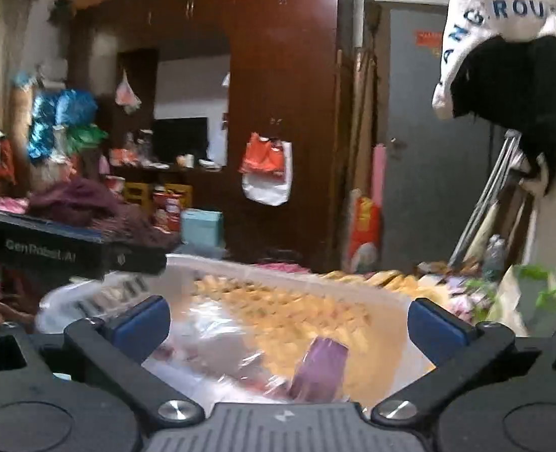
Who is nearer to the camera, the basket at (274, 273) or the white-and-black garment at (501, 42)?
The basket

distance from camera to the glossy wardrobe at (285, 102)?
243 cm

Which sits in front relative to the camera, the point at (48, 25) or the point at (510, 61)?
The point at (510, 61)

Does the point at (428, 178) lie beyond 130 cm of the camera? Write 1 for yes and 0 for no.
1

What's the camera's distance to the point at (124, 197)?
284 cm

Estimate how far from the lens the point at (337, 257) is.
263 cm

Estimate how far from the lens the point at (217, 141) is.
303 cm

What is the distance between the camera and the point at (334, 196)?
250 cm

